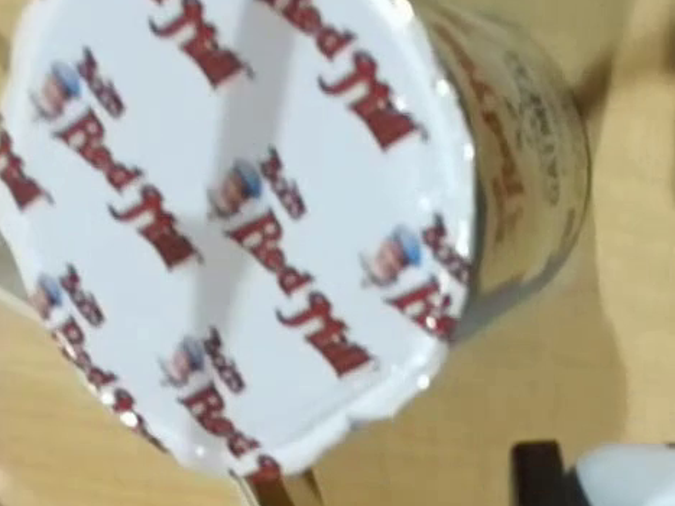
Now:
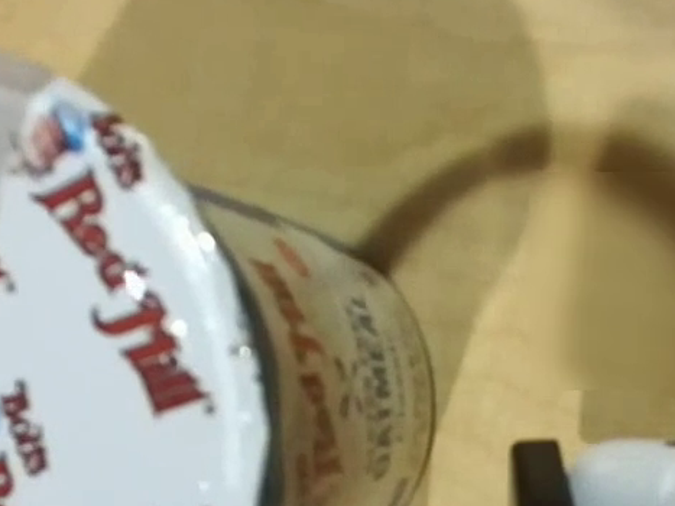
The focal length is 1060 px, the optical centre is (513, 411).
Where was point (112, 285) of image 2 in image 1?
[330, 53]
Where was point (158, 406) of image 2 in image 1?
[383, 143]
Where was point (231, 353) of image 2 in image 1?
[434, 89]
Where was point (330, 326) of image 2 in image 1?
[496, 74]
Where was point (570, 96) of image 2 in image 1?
out of view
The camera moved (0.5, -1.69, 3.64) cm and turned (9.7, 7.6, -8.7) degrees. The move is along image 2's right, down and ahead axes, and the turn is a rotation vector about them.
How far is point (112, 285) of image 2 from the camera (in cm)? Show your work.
In image 1: (330, 53)
Lens distortion: small
Without the rotation = (330, 53) rotated by (-9.7, -7.6, 8.7) degrees = (235, 203)
Parallax in x = 235 - 112 = 123 px
Pixels from centre = 235 - 513 = -278 px
Depth = (focal length · move right - pixels from centre · move ahead) / parallax = (1060 · 0.5 - (-278) · 3.64) / 123 = (530 - (-1011.92)) / 123 = 1541.92 / 123 = 12.5 cm
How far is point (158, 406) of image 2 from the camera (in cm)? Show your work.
In image 1: (383, 143)
Lens distortion: small
Without the rotation = (383, 143) rotated by (-9.7, -7.6, 8.7) degrees = (272, 297)
Parallax in x = 272 - 158 = 114 px
Pixels from centre = 272 - 513 = -241 px
Depth = (focal length · move right - pixels from centre · move ahead) / parallax = (1060 · 0.5 - (-241) · 3.64) / 114 = (530 - (-877.24)) / 114 = 1407.24 / 114 = 12.3 cm
